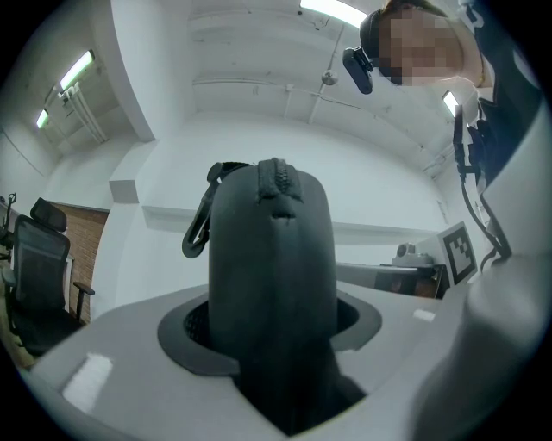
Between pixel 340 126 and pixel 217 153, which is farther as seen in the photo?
pixel 340 126

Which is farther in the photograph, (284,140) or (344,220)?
(284,140)

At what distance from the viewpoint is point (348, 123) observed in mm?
1618

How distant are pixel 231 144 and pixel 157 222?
1.094 metres

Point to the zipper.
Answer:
(274, 176)

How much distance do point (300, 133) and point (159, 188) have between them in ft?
5.750

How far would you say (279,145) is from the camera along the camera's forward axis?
135.3 centimetres

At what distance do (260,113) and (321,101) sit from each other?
0.900 m

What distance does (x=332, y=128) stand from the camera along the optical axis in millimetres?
1752

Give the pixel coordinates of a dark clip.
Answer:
(198, 232)

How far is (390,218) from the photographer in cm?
117.3

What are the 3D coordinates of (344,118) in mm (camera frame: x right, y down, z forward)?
(1081, -1542, 1558)

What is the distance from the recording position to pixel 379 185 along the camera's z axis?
1373 millimetres

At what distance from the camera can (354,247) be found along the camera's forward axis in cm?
105.2

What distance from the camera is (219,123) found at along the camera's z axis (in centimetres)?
142.4

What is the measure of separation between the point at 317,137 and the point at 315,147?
0.279 meters

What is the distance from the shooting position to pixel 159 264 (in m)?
0.840

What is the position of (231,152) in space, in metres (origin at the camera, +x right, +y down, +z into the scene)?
(-0.436, -0.686, 1.216)

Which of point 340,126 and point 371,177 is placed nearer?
point 371,177
